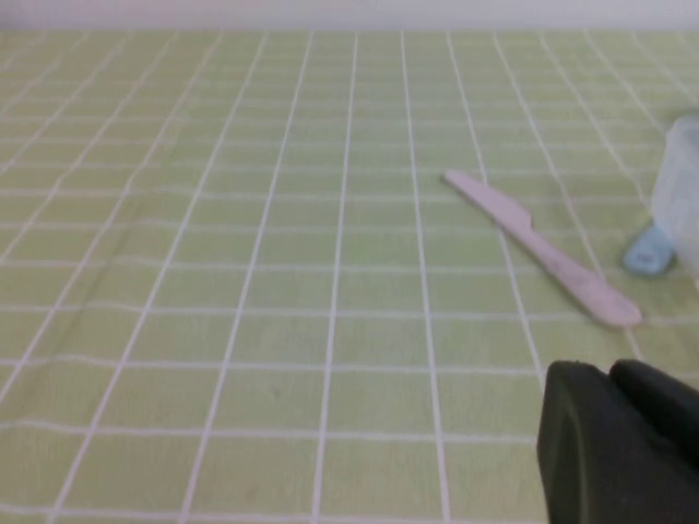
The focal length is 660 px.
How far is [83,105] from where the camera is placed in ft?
2.005

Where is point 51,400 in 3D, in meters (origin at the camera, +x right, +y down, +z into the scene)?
(-0.140, 0.061, 0.312)

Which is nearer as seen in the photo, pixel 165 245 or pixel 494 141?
pixel 165 245

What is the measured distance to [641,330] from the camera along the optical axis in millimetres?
341

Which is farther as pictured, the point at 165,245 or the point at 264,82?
the point at 264,82

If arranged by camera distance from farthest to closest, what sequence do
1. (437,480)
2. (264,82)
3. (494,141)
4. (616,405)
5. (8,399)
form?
(264,82) > (494,141) > (8,399) > (437,480) > (616,405)

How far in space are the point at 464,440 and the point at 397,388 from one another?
4.2cm

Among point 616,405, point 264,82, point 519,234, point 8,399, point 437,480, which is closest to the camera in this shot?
point 616,405

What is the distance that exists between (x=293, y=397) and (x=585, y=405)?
0.226m

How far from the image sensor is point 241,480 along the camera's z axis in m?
0.272

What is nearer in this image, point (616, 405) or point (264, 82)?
point (616, 405)

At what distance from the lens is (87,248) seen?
16.43 inches

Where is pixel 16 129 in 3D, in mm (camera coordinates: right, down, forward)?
(-284, -118, 569)

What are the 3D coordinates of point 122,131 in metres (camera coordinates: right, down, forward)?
(-0.192, -0.115, 0.561)

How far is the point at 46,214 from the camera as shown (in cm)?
45.3

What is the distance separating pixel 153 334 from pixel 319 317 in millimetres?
87

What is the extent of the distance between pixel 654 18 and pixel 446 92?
313mm

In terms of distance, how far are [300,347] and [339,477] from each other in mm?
81

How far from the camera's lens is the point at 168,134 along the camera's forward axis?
21.81 inches

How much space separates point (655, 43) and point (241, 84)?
0.440 metres

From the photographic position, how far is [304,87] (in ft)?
2.085

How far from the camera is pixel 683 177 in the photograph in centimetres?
38.2

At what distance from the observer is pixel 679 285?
370 millimetres
